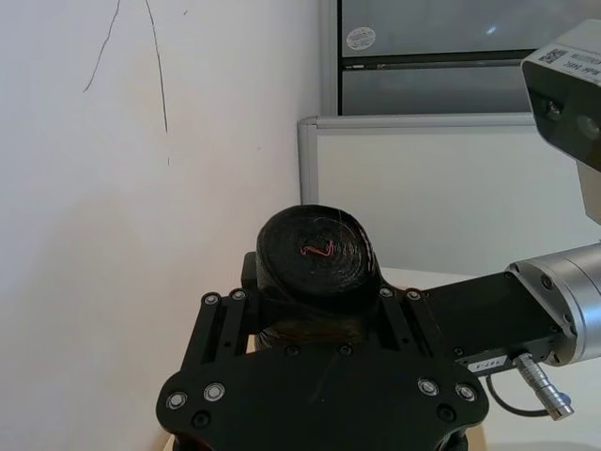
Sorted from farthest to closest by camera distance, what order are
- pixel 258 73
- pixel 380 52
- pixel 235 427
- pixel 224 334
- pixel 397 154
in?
1. pixel 380 52
2. pixel 397 154
3. pixel 258 73
4. pixel 224 334
5. pixel 235 427

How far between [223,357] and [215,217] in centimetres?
25.7

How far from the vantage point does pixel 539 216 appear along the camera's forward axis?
2.314ft

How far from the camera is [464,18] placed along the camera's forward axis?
0.823 meters

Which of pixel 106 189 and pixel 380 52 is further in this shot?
pixel 380 52

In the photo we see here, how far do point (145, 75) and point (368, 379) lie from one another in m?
0.236

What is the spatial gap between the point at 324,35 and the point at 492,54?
0.393 metres

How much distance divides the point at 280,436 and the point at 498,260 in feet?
2.558

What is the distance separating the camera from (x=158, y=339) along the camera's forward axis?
0.289 metres

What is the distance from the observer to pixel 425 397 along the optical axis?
98 millimetres

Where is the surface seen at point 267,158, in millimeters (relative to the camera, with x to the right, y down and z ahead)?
(-49, -87, 522)

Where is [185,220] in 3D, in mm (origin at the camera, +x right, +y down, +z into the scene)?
(-99, 0, 315)

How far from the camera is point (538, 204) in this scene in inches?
27.41

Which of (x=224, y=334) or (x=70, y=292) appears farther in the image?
(x=70, y=292)

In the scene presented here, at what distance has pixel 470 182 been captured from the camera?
694 millimetres

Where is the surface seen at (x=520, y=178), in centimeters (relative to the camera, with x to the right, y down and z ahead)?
(40.6, -7.7, 68.1)

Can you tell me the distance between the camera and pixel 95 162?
0.211 metres

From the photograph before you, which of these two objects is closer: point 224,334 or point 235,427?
point 235,427

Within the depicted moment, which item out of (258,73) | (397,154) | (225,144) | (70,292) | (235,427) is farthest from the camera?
(397,154)

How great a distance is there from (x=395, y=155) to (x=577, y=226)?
38.0 cm

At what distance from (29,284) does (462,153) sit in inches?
26.43

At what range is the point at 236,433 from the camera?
0.294 feet

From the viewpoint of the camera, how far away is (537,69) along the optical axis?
15.1 cm
